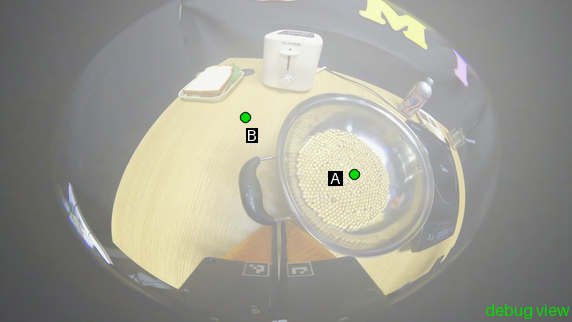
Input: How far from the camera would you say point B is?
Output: roughly 257 mm
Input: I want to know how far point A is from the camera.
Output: roughly 223 mm
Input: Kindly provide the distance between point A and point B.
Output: roughly 221 mm
